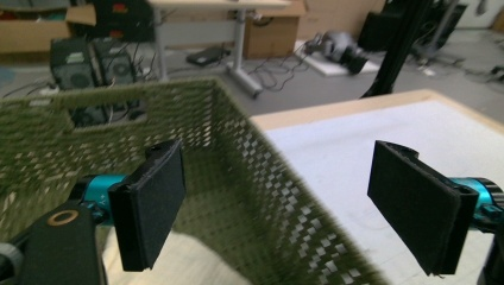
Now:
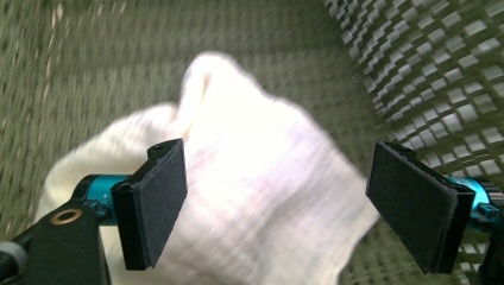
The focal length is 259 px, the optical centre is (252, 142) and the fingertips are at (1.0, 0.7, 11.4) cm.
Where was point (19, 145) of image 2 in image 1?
out of view
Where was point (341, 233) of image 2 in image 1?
out of view
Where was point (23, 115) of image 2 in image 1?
out of view
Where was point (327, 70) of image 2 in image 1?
[219, 204]
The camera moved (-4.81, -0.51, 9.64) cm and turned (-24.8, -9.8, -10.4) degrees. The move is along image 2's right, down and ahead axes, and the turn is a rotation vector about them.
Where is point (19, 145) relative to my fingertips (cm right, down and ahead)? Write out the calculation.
Same point in image 1: out of view, so can't triangulate
Depth by eye ≈ 16.0 cm
Right of the camera = (x − centre x) × depth ÷ focal length = (19 − 252) × 16.0 ÷ 259 = -14.4 cm
Down from the camera = (y − centre y) × depth ÷ focal length = (145 − 142) × 16.0 ÷ 259 = 0.2 cm
From the fingertips = (right, down, depth) − fingertips = (-14.4, 0.2, 16.0) − (1.0, 0.7, 11.4) = (-15.4, -0.5, 4.6) cm
Between the fingers? no
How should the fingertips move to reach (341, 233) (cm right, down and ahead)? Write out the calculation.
Same point in image 1: out of view, so can't triangulate
Depth by eye ≈ 16.2 cm
Right of the camera = (x − centre x) × depth ÷ focal length = (341 − 252) × 16.2 ÷ 259 = 5.6 cm
Down from the camera = (y − centre y) × depth ÷ focal length = (233 − 142) × 16.2 ÷ 259 = 5.7 cm
From the fingertips = (right, down, depth) − fingertips = (5.6, 5.7, 16.2) − (1.0, 0.7, 11.4) = (4.6, 5.0, 4.8) cm
Between the fingers? no
